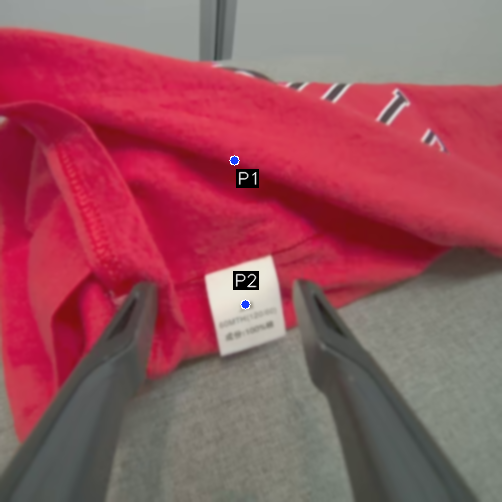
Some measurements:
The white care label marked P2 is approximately 1.0 inches in width.
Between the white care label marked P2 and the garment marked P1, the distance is 1.9 inches.
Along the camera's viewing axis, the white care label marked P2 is 4.6 inches out.
